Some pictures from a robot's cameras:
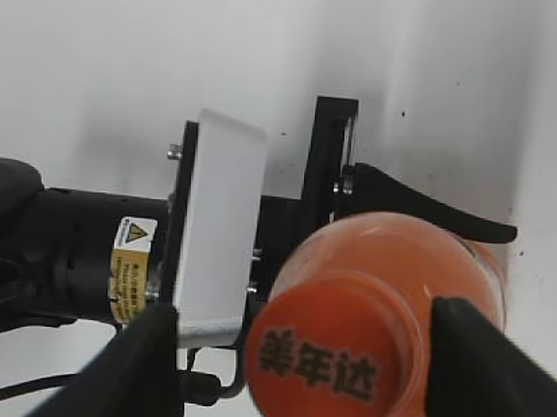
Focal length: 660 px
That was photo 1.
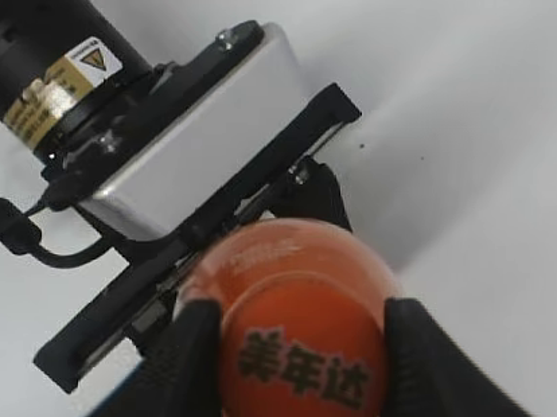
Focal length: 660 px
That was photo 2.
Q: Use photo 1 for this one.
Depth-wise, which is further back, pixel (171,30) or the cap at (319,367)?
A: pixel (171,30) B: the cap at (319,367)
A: A
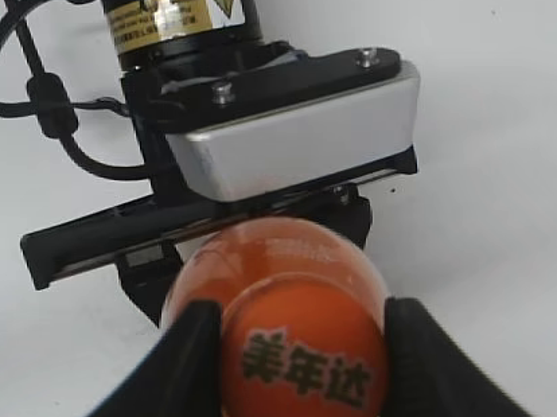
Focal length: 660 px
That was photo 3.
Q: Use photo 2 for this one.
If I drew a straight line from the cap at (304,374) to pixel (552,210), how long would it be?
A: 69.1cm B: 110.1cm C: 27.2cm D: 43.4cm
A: C
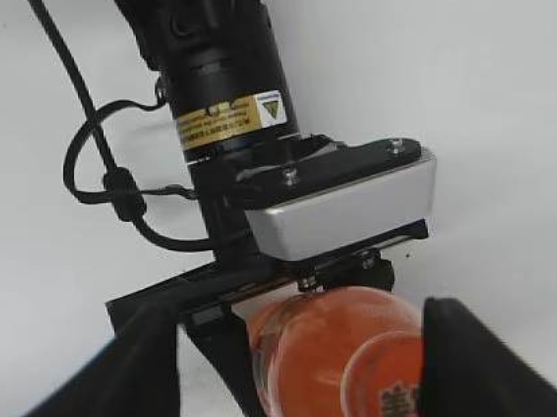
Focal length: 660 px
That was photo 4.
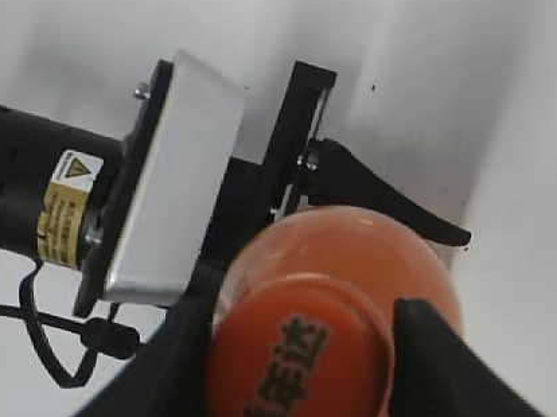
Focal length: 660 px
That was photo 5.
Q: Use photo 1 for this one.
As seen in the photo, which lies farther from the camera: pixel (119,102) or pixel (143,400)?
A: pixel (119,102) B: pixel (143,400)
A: A
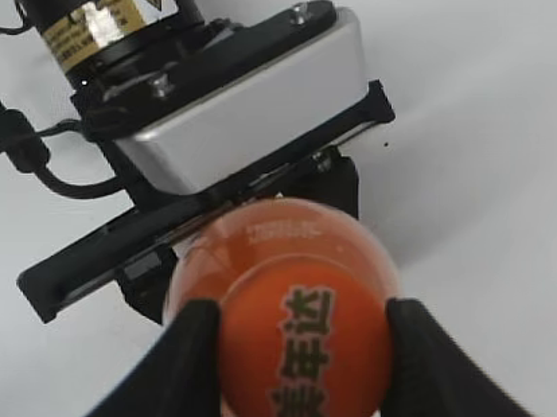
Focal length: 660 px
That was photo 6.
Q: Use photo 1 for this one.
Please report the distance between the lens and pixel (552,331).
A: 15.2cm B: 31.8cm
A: B
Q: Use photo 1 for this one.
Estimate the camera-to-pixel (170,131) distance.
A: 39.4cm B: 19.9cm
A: A
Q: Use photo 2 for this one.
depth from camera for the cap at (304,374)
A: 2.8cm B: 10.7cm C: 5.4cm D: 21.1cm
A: B
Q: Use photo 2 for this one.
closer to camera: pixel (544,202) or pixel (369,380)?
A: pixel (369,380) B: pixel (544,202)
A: A
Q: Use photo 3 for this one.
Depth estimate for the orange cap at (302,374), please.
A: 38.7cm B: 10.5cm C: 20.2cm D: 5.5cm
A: B
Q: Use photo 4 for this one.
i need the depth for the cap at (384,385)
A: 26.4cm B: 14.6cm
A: B
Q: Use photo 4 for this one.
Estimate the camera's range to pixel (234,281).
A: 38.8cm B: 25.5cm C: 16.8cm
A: B
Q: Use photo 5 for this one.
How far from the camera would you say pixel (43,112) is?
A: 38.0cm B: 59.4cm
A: A
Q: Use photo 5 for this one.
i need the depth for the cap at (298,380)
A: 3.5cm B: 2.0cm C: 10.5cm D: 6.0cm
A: C
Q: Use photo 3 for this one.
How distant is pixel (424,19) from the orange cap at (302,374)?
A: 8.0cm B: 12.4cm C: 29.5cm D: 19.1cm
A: C
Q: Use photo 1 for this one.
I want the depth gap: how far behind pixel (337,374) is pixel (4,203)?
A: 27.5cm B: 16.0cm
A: B
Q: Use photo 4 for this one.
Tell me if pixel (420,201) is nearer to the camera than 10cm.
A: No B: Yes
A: A
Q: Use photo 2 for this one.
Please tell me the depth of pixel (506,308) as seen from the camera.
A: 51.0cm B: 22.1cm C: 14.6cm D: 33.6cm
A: D
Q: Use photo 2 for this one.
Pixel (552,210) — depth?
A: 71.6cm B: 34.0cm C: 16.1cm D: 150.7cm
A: B
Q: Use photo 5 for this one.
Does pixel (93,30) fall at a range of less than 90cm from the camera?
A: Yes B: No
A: A
